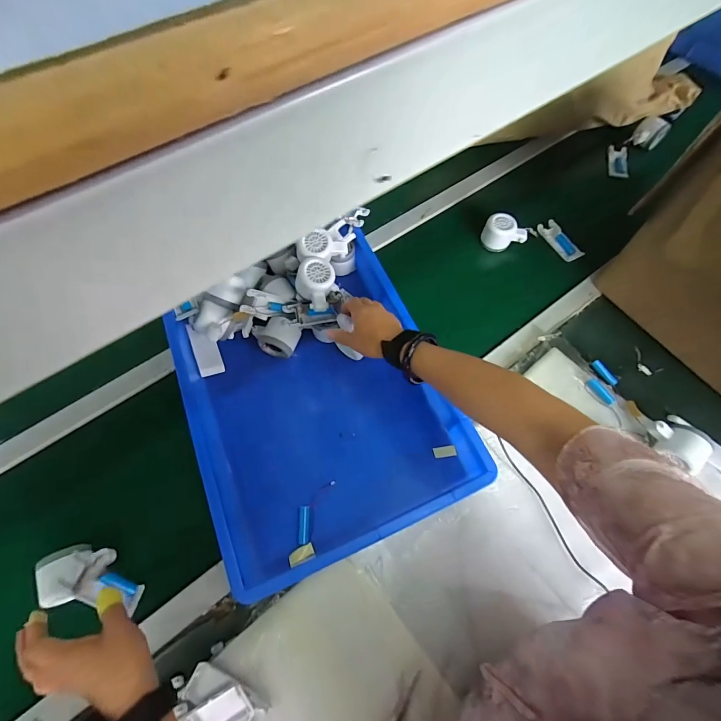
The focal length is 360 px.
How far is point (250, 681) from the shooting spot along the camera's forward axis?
0.448 meters

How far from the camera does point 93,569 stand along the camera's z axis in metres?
0.446

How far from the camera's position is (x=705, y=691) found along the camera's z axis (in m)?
0.195

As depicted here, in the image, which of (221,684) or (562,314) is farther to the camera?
(562,314)

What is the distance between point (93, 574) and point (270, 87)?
0.580 meters

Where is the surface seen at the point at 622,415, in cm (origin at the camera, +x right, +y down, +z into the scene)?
(42.5, 8.9, 58.4)

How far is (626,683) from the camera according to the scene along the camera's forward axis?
221mm

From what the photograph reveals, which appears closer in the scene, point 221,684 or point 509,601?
point 221,684

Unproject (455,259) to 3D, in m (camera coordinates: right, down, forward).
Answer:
(0.184, -0.195, 0.694)

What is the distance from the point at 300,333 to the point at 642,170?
88.6cm

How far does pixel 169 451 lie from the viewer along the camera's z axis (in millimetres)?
715

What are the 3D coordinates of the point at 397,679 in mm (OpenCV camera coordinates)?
(47, 410, 463)

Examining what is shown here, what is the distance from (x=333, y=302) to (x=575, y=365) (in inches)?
16.94

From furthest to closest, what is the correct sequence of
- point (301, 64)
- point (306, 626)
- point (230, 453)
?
point (230, 453)
point (306, 626)
point (301, 64)

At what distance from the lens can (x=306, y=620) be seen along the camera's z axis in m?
0.490

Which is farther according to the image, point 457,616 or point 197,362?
point 197,362

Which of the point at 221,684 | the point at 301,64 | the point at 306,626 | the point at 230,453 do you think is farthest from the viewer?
the point at 230,453

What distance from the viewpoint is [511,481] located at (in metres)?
0.549

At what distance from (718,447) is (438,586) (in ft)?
1.628

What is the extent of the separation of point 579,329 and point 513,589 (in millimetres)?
442

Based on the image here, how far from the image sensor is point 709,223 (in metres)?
0.484

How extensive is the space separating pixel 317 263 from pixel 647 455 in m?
0.469

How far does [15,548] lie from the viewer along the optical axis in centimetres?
51.7
